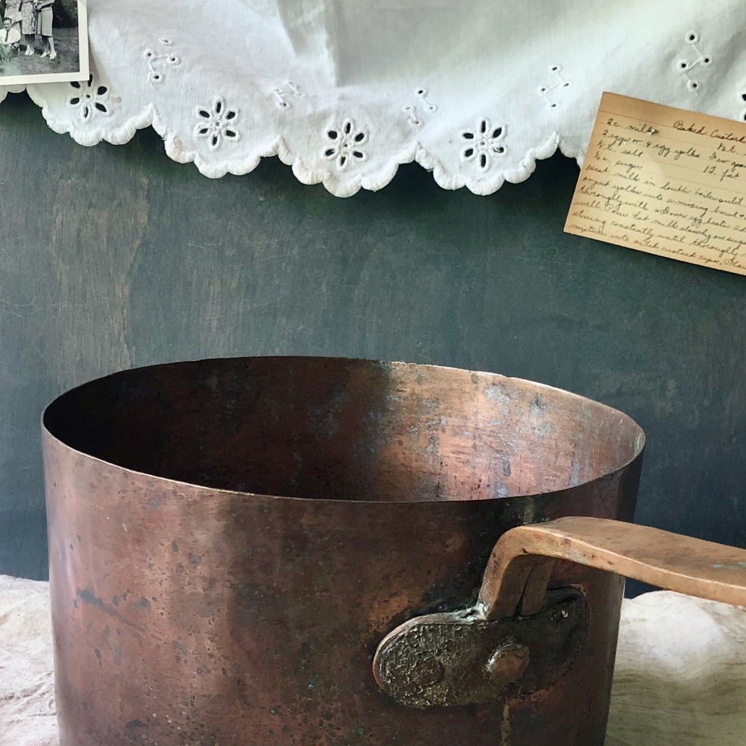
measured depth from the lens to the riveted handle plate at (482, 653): 63 cm.
